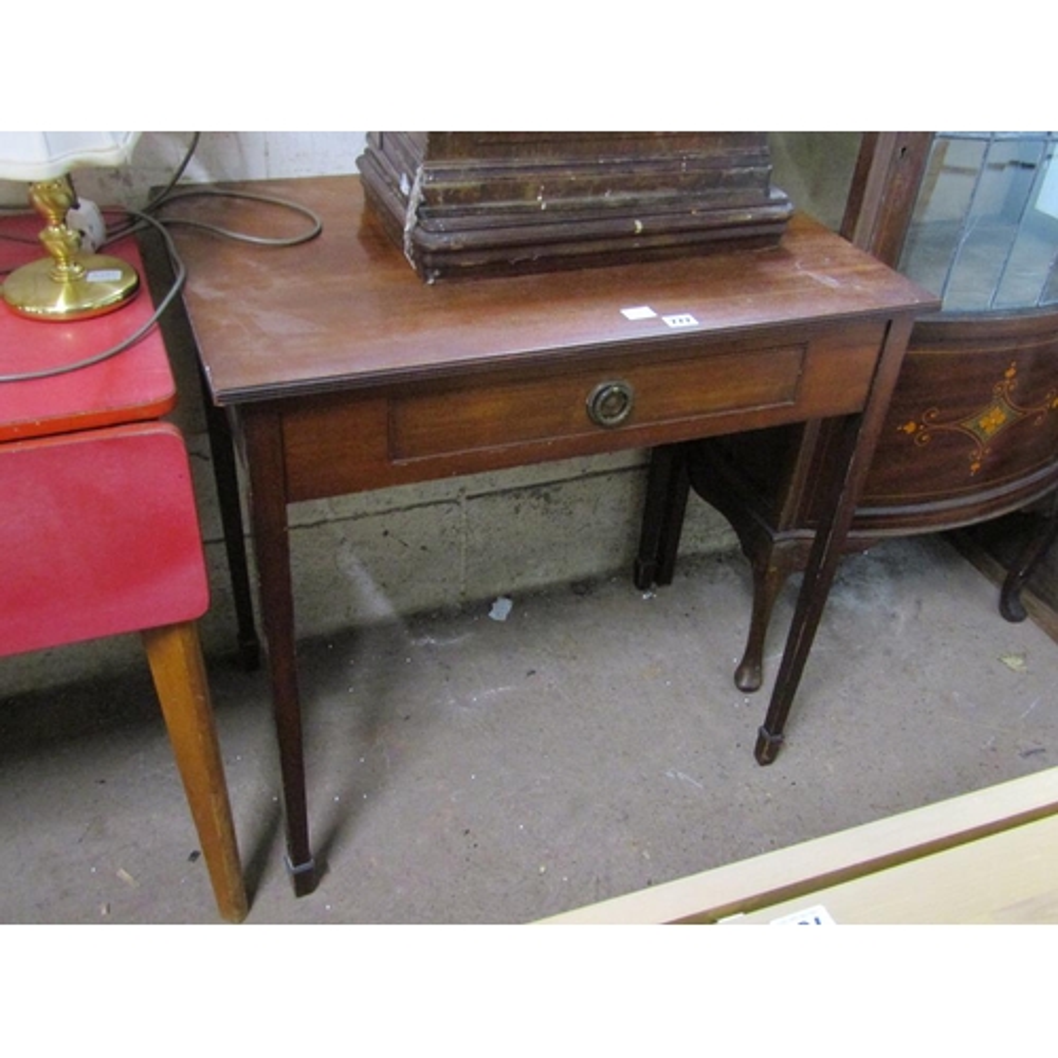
Between the table apron located at x=566, y=411 and point x=511, y=822, the distance is 0.75 m.
The mahogany side table located at x=523, y=386 lies at roughly 1.76 m from the camera.
The distance from the table top located at x=475, y=322 to the mahogany side table located at x=523, y=386 is 0.09 m.
The camera is separated from the table apron by 1.80 m.
The direct distance between the wooden display stand located at x=566, y=199 and the tapered table leg located at x=278, y=631 works out to 0.62 m.
The drawer front panel located at x=593, y=403 lies at a distance from point x=906, y=464 of about 0.71 m.
